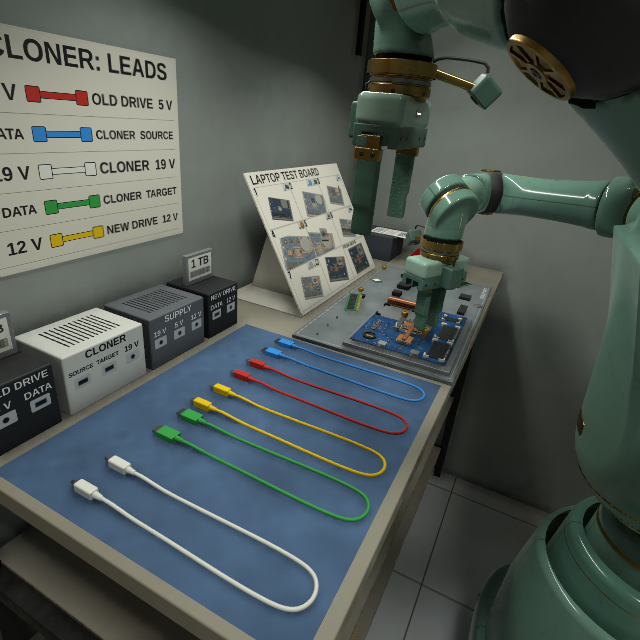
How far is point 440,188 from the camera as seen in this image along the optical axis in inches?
27.34

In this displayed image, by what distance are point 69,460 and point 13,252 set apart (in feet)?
0.90

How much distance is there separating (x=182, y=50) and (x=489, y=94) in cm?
52.9

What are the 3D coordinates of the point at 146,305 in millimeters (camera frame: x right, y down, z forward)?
(-271, -23, 698)

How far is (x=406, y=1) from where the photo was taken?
0.34 metres

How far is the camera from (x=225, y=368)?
2.333 feet

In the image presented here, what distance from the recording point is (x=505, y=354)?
4.680 feet

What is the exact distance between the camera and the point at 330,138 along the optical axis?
4.111 feet

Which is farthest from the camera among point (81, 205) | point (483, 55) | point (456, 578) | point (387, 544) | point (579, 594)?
point (456, 578)

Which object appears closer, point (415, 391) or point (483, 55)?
point (415, 391)

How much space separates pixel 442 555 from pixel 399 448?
0.99 metres

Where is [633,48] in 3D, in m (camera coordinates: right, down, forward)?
(0.119, -0.103, 0.170)

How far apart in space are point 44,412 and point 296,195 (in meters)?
0.67

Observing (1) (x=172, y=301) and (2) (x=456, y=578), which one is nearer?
(1) (x=172, y=301)

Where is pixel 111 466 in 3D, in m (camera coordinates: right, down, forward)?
(-0.232, 0.163, 0.496)

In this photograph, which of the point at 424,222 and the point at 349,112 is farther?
the point at 424,222

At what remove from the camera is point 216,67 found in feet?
2.62

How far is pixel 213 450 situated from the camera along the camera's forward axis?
539mm

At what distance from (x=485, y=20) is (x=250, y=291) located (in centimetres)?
82.8

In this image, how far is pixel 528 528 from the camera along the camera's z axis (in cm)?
147.6

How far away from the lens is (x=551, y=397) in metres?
1.41

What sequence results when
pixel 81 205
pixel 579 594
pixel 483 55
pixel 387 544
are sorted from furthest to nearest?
pixel 483 55
pixel 387 544
pixel 579 594
pixel 81 205

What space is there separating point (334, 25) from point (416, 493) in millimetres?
1338
